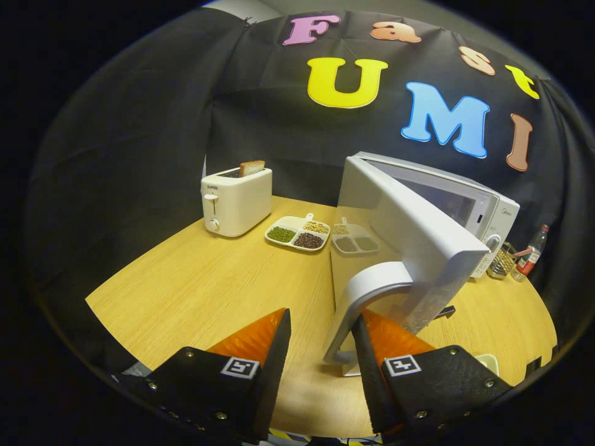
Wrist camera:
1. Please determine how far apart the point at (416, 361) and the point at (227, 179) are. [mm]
488 millimeters
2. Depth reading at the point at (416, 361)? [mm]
55 millimeters
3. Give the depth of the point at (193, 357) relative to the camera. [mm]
65 millimeters
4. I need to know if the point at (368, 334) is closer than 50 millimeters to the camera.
no
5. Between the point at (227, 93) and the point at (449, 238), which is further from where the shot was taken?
the point at (227, 93)
